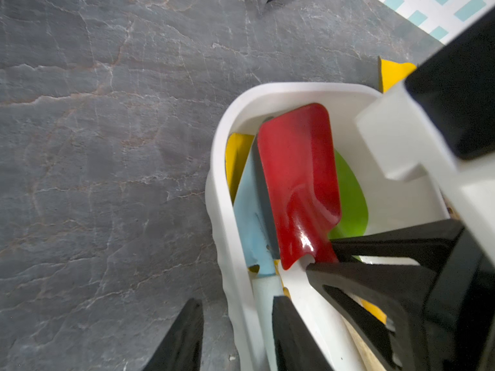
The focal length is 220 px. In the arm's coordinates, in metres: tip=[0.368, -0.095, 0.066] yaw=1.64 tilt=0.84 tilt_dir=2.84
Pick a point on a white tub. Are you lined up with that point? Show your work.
White tub: pixel (405, 212)
Spot straight below the gripper: (233, 312)
Error right in the image ≈ 0.157 m
Error up in the image ≈ 0.055 m
Image right, in the arm's axes = (cos(yaw), sin(yaw)) = (cos(1.64), sin(1.64)) = (-0.069, 0.998)
Image up, in the arm's axes = (-sin(yaw), cos(yaw)) = (-0.998, -0.069)
Move = error right · image right + error up · image up = 0.157 · (-0.069, 0.998) + 0.055 · (-0.998, -0.069) = (-0.066, 0.153) m
Goal = tip + move = (0.368, -0.095) + (-0.066, 0.153) = (0.302, 0.058) m
Length of the move = √((-0.066)² + 0.153²) = 0.167 m
Lined up (within 0.02 m)? 0.167 ≥ 0.02, so no
